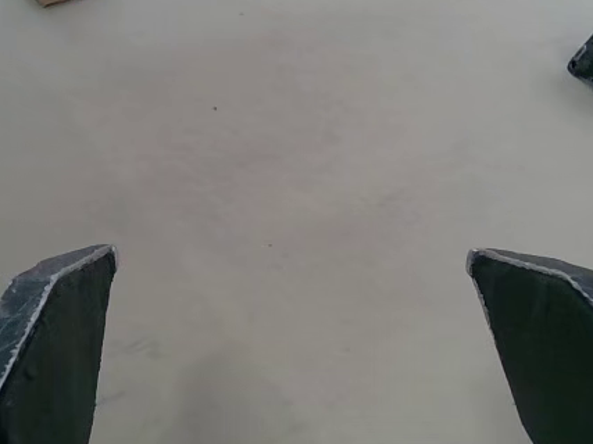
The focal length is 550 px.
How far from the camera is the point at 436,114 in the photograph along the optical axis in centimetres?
20.2

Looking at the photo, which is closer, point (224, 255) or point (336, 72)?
point (224, 255)

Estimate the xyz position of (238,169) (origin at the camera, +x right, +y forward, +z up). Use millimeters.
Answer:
(-19, 179, 17)

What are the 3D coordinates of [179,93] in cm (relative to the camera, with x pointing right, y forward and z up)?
(-4.2, 19.6, 4.7)

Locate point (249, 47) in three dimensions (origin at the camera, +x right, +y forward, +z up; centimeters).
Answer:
(-1.9, 21.4, 6.9)

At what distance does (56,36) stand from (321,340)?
158 millimetres

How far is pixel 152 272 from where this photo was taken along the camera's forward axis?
0.155 metres

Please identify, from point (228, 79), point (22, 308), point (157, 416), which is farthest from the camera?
point (228, 79)

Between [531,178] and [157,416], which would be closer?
[157,416]

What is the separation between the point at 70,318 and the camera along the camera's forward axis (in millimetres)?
78

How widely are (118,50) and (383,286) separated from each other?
0.445ft

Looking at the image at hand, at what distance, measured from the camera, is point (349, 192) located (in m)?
0.178

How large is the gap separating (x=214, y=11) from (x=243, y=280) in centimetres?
12.7

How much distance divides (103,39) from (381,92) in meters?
0.111

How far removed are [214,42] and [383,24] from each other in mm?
73

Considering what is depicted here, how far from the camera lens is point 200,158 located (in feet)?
0.591

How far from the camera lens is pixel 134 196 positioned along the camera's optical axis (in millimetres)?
169

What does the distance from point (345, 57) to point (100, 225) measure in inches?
4.56

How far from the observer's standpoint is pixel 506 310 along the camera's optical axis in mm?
97

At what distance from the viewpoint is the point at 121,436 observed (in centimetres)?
13.1

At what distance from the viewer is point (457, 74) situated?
0.710ft

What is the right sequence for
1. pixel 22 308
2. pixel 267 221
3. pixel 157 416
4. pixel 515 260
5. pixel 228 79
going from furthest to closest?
pixel 228 79
pixel 267 221
pixel 157 416
pixel 515 260
pixel 22 308
